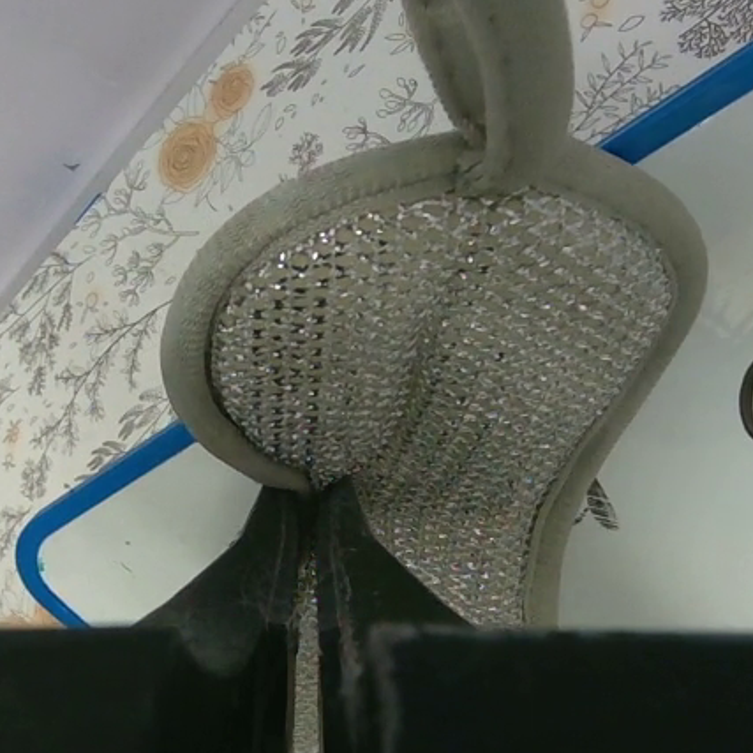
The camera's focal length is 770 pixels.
For the fingers to line up with the grey sparkly cloth located at <434, 307>, the hand should shift 1.8 centimetres right.
The grey sparkly cloth located at <434, 307> is at a depth of 10.9 centimetres.
